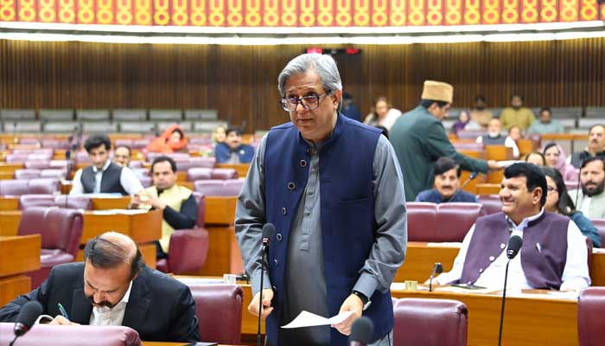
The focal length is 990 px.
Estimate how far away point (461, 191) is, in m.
7.137
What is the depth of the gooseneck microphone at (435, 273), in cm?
423.8
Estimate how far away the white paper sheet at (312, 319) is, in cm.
268.4
